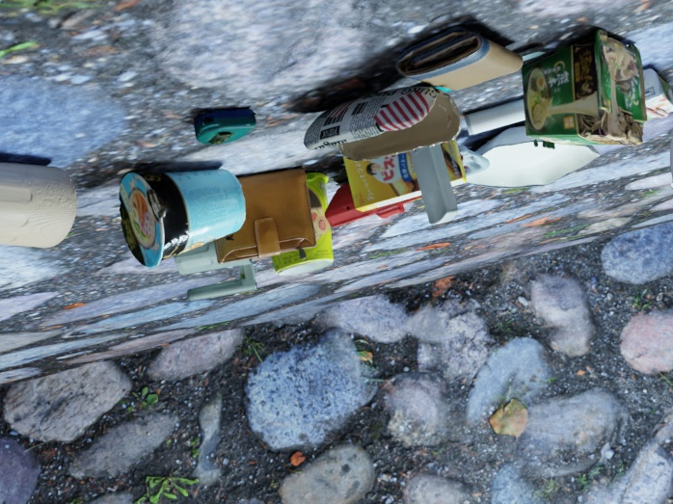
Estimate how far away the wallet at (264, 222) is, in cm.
113.8
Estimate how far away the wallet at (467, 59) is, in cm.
86.3
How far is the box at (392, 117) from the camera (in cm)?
91.3
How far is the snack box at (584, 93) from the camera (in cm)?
96.7
